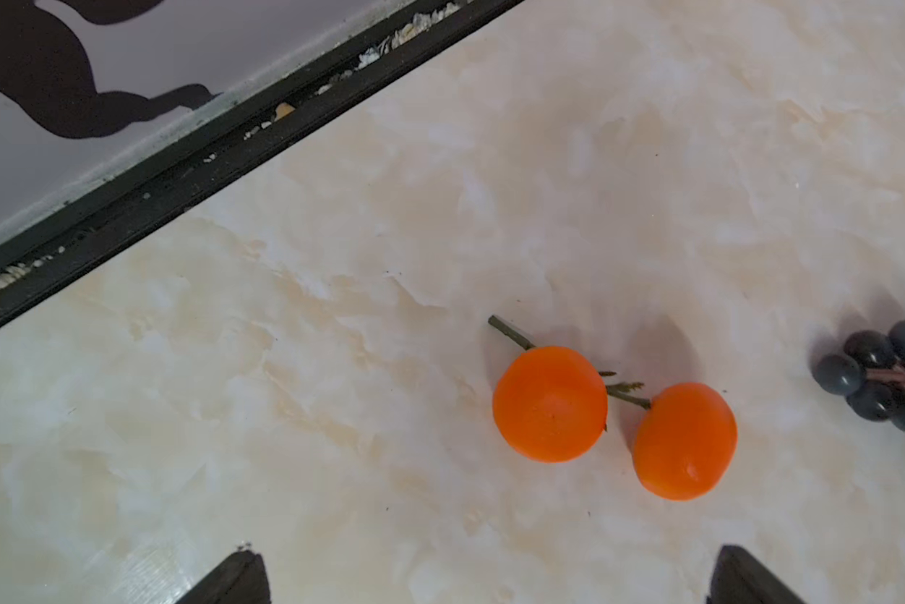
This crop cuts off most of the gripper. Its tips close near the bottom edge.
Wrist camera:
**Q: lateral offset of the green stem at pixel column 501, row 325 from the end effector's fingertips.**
right by 0.9 cm

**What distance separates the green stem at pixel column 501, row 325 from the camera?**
approximately 20.5 cm

